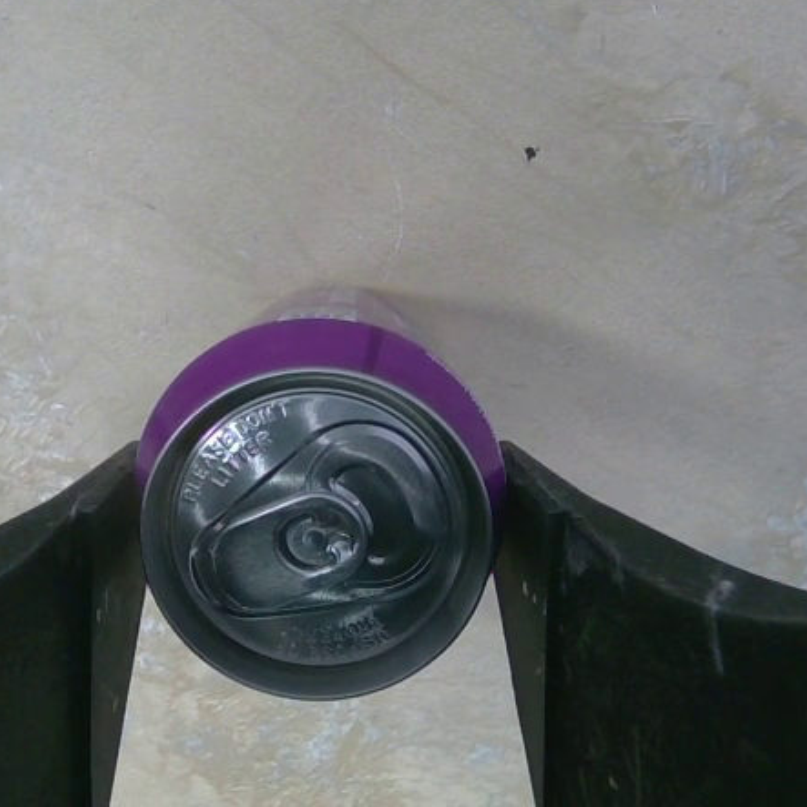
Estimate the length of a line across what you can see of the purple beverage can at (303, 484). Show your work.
Real span ≈ 6.1 cm
Endpoints: (213, 348), (423, 664)
Apparent span = √((423 − 213)² + (664 − 348)²) = 379 px
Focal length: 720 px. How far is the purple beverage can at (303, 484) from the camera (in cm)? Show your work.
Depth = focal length × real span / apparent span = 720 × 6.1 / 379 = 11.6 cm
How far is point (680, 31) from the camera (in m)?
0.199
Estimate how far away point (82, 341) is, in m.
0.221
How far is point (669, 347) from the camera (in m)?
0.215
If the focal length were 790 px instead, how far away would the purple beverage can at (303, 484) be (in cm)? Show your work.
Depth = focal length × real span / apparent span = 790 × 6.1 / 379 = 12.7 cm
